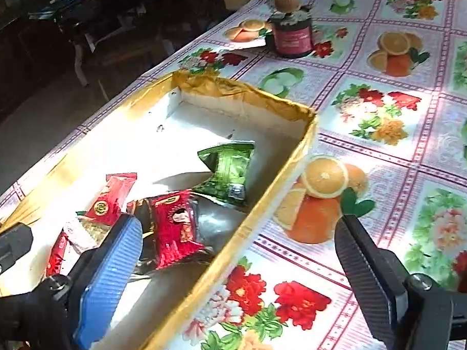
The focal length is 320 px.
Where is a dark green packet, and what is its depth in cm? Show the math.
Location: (229, 160)
Opposite edges: (218, 199), (226, 143)
Apparent size = sqrt((226 - 218)**2 + (199 - 143)**2) = 57 px
Physical size ~ 5.0 cm
Depth = focal length * physical size / apparent size = 320 * 5.0 / 57 = 28.1 cm
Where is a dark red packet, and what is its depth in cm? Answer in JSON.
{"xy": [109, 202], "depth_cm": 25.5}
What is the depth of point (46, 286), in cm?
7.0
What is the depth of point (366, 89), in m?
0.335
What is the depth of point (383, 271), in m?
0.068
